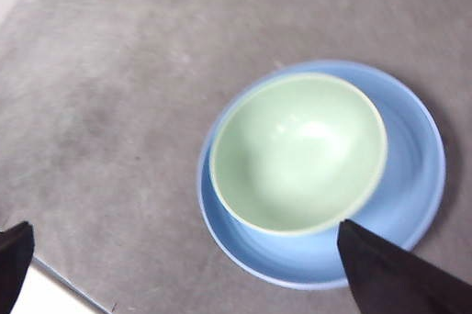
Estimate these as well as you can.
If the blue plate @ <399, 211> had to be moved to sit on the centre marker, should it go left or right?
Left.
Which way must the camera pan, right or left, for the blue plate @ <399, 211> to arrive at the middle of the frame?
Right.
